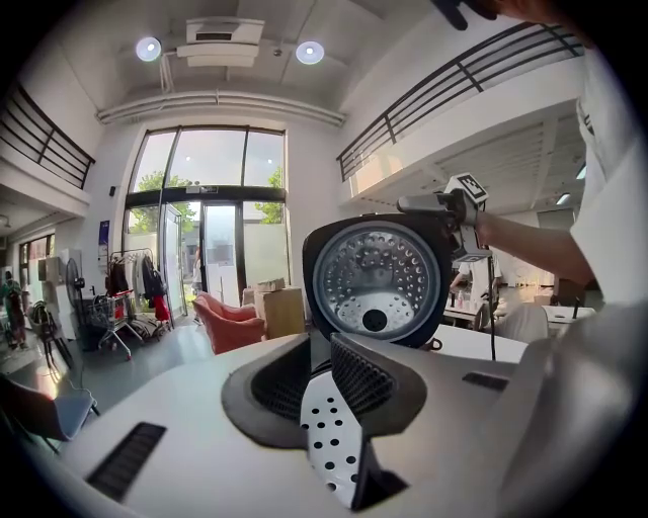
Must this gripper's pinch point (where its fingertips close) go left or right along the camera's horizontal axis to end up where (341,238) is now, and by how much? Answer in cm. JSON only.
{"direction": "right", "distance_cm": 3.2}

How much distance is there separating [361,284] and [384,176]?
99.84 inches

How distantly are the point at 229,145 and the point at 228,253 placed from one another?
249.2 centimetres

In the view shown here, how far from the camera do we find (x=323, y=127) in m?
3.351

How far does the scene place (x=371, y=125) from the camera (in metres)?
2.321

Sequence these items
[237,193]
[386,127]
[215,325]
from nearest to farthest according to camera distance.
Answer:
1. [215,325]
2. [386,127]
3. [237,193]

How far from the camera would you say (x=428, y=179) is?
2499mm

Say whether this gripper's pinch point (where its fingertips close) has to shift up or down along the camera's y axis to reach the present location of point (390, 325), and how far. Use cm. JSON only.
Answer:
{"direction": "down", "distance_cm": 7.6}

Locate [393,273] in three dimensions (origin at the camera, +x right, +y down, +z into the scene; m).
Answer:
(0.134, 0.025, 0.262)

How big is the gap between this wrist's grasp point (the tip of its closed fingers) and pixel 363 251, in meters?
0.185

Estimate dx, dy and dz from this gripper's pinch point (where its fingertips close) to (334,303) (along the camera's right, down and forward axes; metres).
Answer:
(0.023, 0.034, 0.192)

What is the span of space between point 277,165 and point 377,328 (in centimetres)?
385.9

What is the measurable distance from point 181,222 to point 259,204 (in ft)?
5.503

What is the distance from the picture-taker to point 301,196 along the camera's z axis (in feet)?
10.188

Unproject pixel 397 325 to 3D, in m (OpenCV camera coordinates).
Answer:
(0.153, 0.129, 0.268)

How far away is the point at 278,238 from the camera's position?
10.301ft

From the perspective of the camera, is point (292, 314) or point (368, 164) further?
point (368, 164)

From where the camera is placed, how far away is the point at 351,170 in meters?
3.150

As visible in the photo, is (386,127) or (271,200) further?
(271,200)

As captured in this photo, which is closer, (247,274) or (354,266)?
(354,266)

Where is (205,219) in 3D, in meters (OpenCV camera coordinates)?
(-2.218, -0.795, 2.520)

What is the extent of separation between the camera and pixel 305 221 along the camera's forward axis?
3.135m

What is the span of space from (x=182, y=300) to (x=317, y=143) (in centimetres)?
485.3

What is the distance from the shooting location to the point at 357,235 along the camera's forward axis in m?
0.259

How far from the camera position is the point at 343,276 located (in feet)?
0.953

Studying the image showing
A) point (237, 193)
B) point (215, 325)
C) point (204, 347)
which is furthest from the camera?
point (237, 193)

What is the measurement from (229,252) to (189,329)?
1.674m
